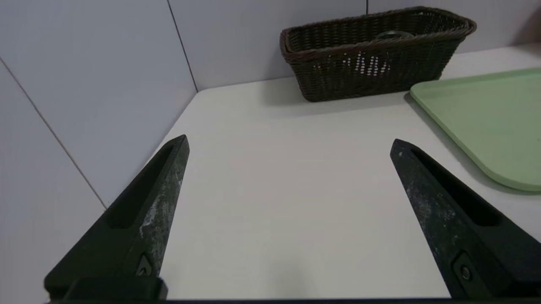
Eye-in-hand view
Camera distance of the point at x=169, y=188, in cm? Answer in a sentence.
The point at x=169, y=188 appears at a camera distance of 9.5cm.
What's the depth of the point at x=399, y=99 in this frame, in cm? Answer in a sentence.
The point at x=399, y=99 is at a depth of 43.5cm.
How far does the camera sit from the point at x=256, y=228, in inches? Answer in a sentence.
Measured from the camera, the point at x=256, y=228 is 10.7in away.
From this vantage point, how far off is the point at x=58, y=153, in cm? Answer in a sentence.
Along the camera's viewing axis, the point at x=58, y=153 is 28.1cm out.
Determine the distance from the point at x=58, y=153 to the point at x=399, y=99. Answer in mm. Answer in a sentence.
The estimated distance from the point at x=399, y=99 to the point at x=58, y=153 is 463mm.
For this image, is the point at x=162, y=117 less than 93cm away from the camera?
yes
